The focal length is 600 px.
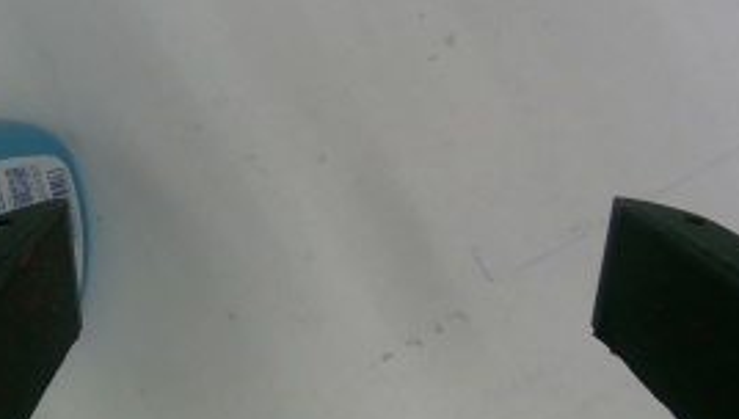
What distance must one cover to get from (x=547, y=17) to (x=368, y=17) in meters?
0.06

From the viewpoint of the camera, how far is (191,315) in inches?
8.29

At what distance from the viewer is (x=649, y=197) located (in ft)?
0.70

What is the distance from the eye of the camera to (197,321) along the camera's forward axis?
0.692 feet

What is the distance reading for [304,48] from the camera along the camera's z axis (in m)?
0.20

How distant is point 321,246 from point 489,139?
67mm

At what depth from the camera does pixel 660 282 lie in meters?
0.09

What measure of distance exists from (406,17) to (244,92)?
59 mm

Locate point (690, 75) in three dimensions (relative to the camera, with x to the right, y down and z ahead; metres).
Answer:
(0.103, -0.044, 0.209)

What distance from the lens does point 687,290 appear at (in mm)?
85

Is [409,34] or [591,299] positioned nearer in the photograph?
[409,34]

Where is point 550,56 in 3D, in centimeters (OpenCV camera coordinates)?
(5.8, -5.0, 20.4)

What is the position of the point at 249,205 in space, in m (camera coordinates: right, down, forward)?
(-0.042, -0.001, 0.205)

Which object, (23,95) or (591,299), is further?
(591,299)

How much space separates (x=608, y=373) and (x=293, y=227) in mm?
122

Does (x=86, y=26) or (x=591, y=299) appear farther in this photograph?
(x=591, y=299)

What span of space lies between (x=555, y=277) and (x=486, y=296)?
24mm

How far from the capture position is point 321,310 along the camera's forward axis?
0.21 m

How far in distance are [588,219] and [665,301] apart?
5.14 inches

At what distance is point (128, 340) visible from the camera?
0.690 feet

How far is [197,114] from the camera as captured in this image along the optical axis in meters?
0.20
